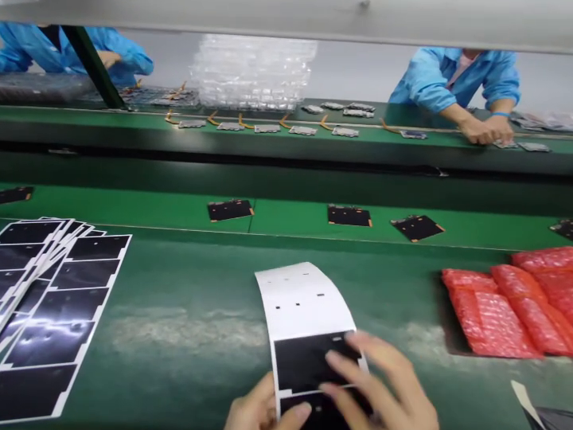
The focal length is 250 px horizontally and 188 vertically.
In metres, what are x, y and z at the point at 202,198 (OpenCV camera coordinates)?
(-0.197, -0.053, 0.574)

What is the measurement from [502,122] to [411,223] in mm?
760

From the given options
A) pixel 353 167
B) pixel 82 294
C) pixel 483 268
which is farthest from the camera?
pixel 353 167

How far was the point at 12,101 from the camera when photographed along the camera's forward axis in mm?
851

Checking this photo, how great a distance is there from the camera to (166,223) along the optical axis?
0.516 metres

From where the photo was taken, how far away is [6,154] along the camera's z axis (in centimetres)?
73.8

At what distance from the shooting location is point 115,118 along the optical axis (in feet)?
2.702

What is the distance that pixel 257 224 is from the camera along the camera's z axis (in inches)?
20.74

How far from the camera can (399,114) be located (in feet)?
3.907

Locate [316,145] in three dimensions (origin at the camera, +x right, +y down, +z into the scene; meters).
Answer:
(0.098, -0.304, 0.796)

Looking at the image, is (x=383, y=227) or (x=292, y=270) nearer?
(x=292, y=270)

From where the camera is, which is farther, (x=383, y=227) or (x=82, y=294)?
(x=383, y=227)

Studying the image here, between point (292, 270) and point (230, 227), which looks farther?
point (230, 227)

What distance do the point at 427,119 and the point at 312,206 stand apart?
1007mm

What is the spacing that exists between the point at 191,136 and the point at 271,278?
2.267 feet

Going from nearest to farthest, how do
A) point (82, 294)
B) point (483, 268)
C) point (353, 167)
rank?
point (82, 294) → point (483, 268) → point (353, 167)

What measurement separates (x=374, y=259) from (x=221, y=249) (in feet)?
0.927

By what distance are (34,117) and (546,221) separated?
1.558 m

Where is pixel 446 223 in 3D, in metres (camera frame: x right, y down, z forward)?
(0.363, 0.023, 0.583)

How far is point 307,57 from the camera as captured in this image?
0.709 meters

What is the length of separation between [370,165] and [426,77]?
21.21 inches

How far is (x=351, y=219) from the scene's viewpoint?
0.559 metres

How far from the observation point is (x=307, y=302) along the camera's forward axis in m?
0.329
